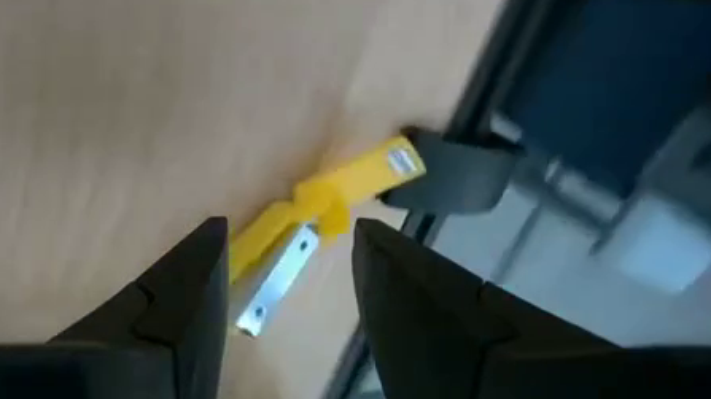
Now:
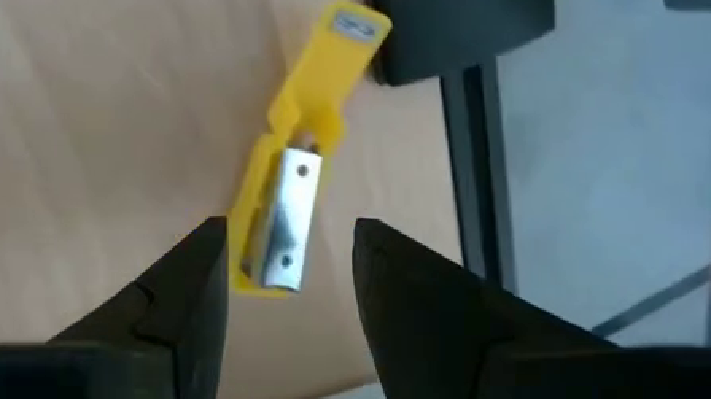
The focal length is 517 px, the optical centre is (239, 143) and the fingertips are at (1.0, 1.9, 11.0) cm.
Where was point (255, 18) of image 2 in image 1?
[325, 112]
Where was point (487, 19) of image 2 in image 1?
[464, 187]
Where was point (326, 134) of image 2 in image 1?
[331, 225]
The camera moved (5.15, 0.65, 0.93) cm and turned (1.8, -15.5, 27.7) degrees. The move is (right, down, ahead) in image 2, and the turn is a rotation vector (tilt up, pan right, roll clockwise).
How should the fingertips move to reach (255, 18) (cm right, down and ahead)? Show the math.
Match in image 1: (325, 112)
Lens distortion: small
With the camera's turn undone = (325, 112) rotated by (-1.8, 15.5, -27.7) degrees = (450, 52)
Shift in x = 450 - 255 = 195 px
Pixels from centre = 450 - 239 = 211 px
Depth = (focal length · move right - pixels from centre · move ahead) / shift = (517 · 5.15 - 211 · 0.93) / 195 = (2662.55 - 196.23) / 195 = 2466.32 / 195 = 12.6 cm
Right of the camera = (x - centre x) · depth / focal length = (255 - 239) · 12.6 / 517 = 0.4 cm
Down from the camera = (y - centre y) · depth / focal length = (18 - 143) · 12.6 / 517 = -3.0 cm
From the fingertips = (right, down, depth) - fingertips = (0.4, -3.0, 12.6) - (1.0, 1.9, 11.0) = (-0.6, -4.9, 1.6) cm
Would the fingertips close on that exact spot? no
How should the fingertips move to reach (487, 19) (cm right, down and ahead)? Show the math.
Match in image 1: (464, 187)
Lens distortion: small
With the camera's turn undone = (464, 187) rotated by (-1.8, 15.5, -27.7) degrees = (650, 45)
Shift in x = 650 - 487 = 163 px
Pixels from centre = 650 - 239 = 411 px
Depth = (focal length · move right - pixels from centre · move ahead) / shift = (517 · 5.15 - 411 · 0.93) / 163 = (2662.55 - 382.23) / 163 = 2280.32 / 163 = 14.0 cm
Right of the camera = (x - centre x) · depth / focal length = (487 - 239) · 14.0 / 517 = 6.7 cm
Down from the camera = (y - centre y) · depth / focal length = (19 - 143) · 14.0 / 517 = -3.4 cm
From the fingertips = (right, down, depth) - fingertips = (6.7, -3.4, 14.0) - (1.0, 1.9, 11.0) = (5.7, -5.3, 3.0) cm
Would the fingertips close on that exact spot? no
